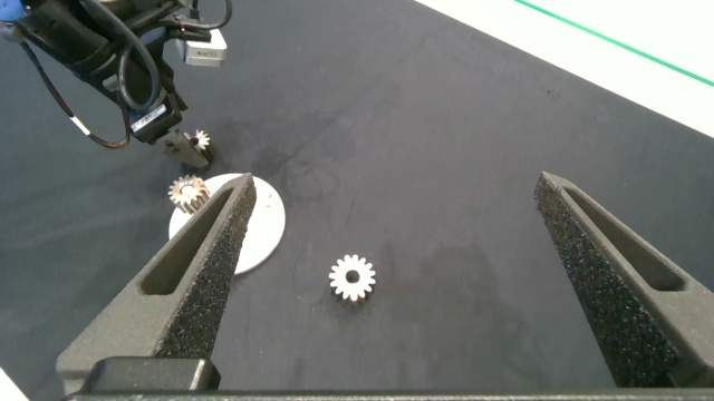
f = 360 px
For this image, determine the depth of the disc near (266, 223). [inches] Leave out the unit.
17.5

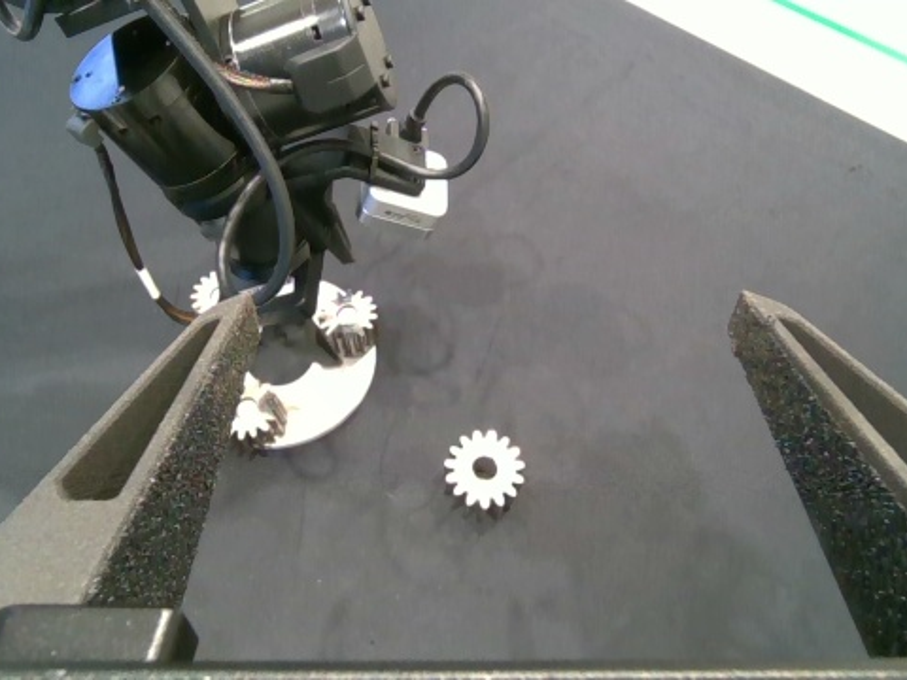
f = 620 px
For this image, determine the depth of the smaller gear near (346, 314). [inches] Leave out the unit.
17.4

